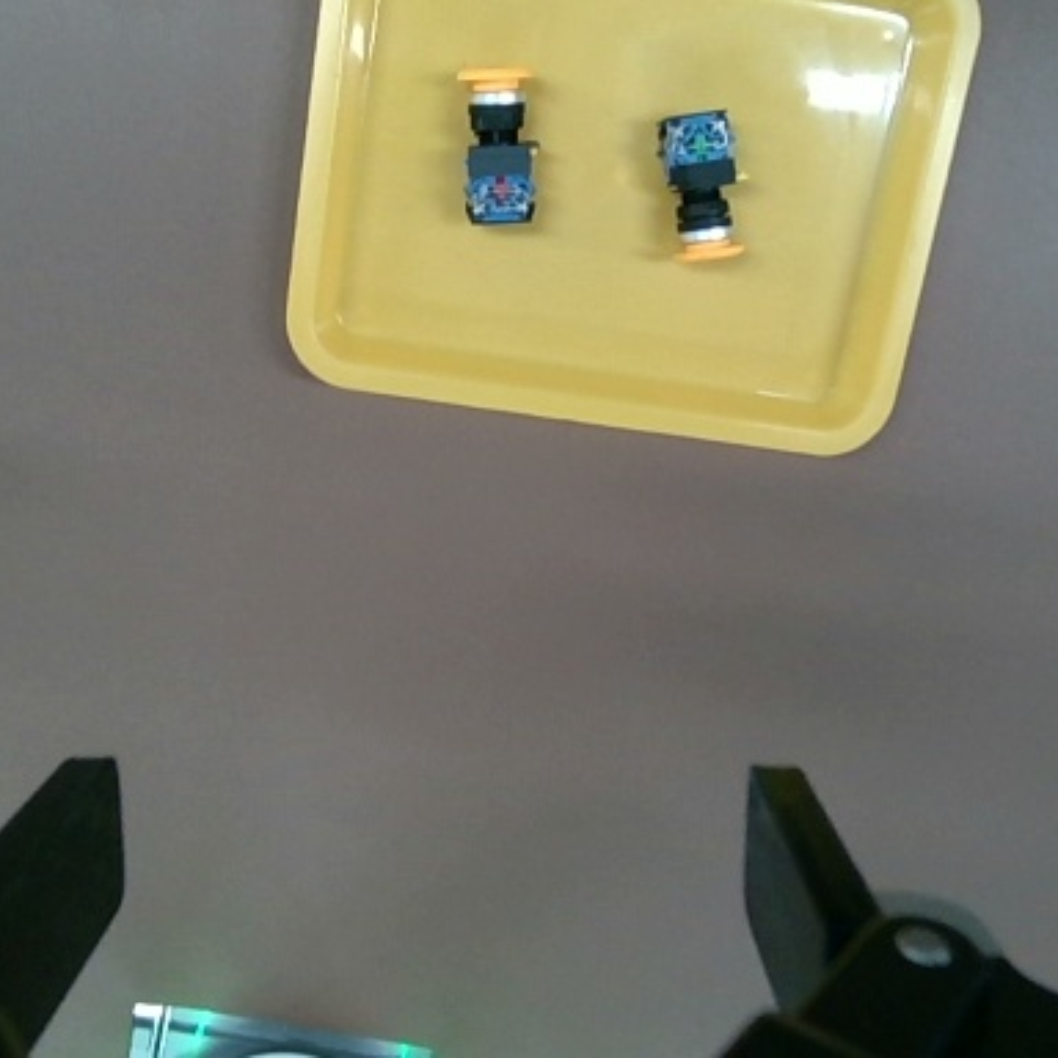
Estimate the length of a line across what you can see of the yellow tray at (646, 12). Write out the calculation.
Physical size ≈ 33.5 cm
Edge pixels: (308, 113), (936, 218)
Size in pixels = √((936 - 308)² + (218 - 113)²) = 637 px
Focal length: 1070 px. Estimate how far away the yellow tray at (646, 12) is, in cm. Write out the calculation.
Depth = focal length · physical size / size in pixels = 1070 · 33.5 / 637 = 56.3 cm
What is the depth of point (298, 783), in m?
0.651
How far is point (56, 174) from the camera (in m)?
0.568
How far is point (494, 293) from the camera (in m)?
0.593
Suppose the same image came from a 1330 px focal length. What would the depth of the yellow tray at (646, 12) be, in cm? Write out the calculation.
Depth = focal length · physical size / size in pixels = 1330 · 33.5 / 637 = 69.9 cm
